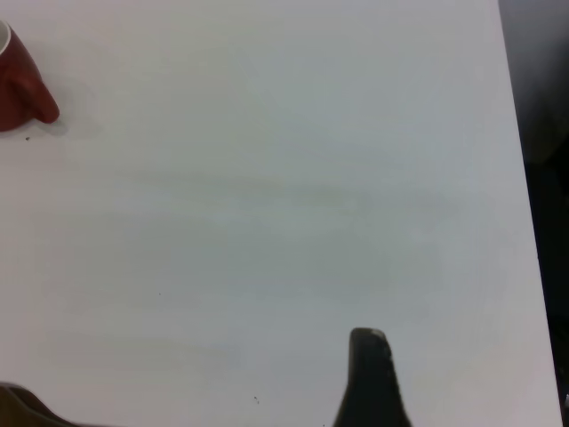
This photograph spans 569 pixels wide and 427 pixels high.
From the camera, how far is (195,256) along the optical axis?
0.510 m

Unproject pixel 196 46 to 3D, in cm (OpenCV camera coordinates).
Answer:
(-9.8, -20.3, 64.2)

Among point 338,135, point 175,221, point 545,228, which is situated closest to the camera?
point 175,221

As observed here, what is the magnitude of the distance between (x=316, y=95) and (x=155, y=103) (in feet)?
0.588

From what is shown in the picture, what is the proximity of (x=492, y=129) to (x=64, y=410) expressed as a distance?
506mm

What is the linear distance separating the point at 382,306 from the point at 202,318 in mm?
164

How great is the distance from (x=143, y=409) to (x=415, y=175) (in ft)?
1.133

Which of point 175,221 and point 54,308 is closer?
point 54,308

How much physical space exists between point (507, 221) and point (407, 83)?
7.75 inches

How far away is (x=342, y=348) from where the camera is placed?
1.557 ft

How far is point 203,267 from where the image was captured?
50.5 centimetres

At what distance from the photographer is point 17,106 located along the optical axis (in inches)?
21.32

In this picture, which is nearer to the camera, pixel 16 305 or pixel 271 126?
pixel 16 305

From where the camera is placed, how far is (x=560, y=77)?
107.4 cm

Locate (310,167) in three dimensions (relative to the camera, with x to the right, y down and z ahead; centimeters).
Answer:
(3.3, -5.3, 56.6)

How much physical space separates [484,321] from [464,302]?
2.4cm

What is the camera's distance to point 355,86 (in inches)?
24.52

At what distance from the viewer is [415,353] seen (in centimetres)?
47.5

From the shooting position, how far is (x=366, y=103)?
611 mm

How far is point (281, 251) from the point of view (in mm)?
517

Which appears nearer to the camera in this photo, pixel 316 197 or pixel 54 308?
pixel 54 308

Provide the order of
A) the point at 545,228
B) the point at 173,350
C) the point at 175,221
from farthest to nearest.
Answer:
the point at 545,228
the point at 175,221
the point at 173,350

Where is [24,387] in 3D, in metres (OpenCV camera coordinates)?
(-0.209, 0.139, 0.446)
